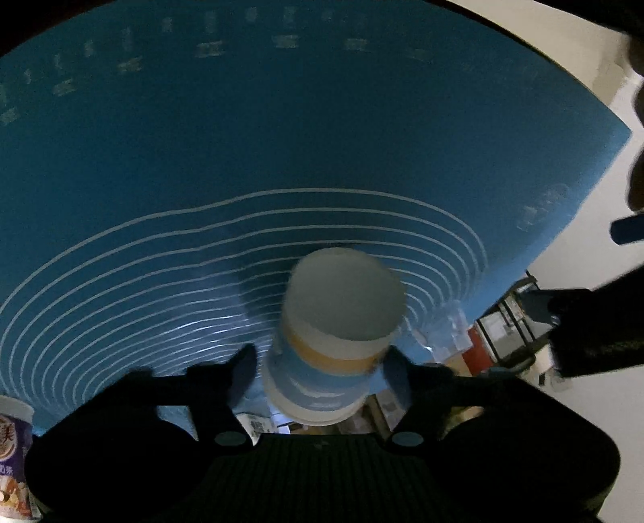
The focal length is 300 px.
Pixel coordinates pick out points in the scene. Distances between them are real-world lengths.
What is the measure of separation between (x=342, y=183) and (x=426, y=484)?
3.30 inches

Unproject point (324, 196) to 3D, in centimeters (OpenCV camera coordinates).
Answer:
(0.1, -2.7, 9.3)

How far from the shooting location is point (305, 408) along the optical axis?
0.428ft

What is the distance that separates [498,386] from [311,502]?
66 mm

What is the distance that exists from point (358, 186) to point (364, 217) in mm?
15

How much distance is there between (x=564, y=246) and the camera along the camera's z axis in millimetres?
920

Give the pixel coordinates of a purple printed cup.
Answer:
[14, 454]

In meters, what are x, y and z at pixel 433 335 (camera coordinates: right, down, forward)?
(0.100, 0.047, 0.258)

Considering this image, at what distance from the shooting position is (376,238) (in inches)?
4.72

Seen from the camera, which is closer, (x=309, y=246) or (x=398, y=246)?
(x=309, y=246)

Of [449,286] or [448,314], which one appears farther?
[448,314]

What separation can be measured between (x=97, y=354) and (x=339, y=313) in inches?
4.48

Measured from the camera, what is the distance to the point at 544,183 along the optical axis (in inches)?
5.19

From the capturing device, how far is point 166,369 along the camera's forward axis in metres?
0.146

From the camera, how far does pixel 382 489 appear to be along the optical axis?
43 mm

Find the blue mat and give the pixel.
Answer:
[241, 141]

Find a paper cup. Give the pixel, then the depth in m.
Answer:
[333,334], 0.090 m

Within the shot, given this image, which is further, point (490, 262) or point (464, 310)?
point (464, 310)

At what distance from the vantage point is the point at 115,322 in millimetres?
99

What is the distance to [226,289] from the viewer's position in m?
0.111
